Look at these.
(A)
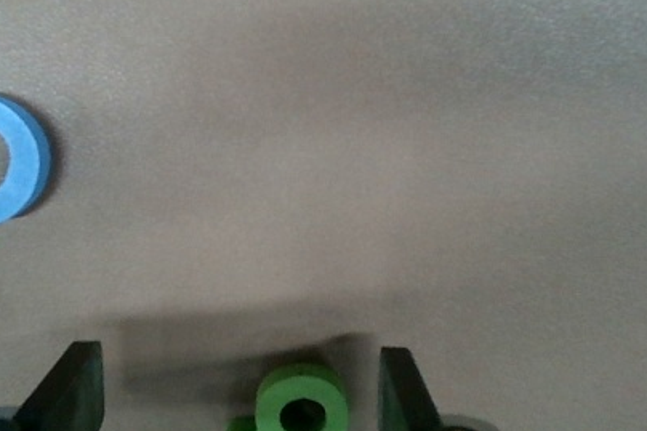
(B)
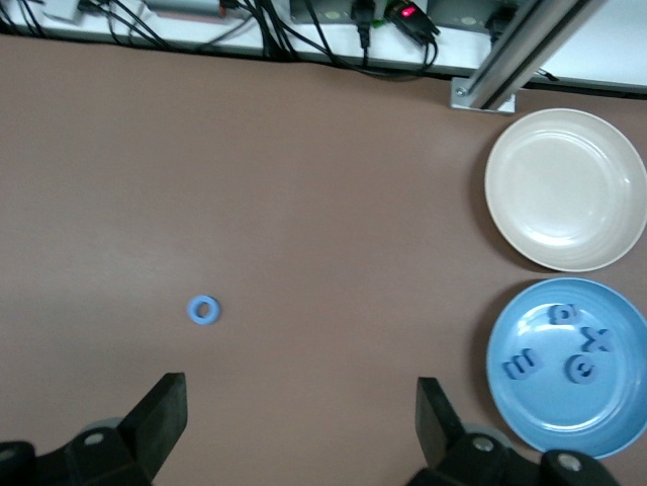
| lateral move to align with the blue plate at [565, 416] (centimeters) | right by 28 |
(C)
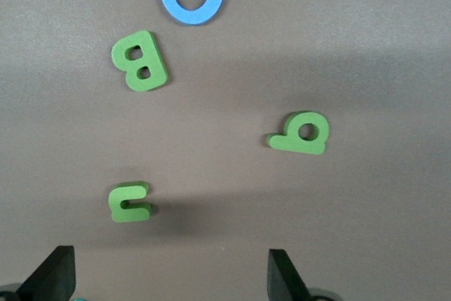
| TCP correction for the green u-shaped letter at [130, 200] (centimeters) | left by 3, up by 2 |
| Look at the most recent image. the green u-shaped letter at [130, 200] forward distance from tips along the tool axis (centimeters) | 5 |
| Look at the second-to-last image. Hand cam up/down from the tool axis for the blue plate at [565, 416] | down |
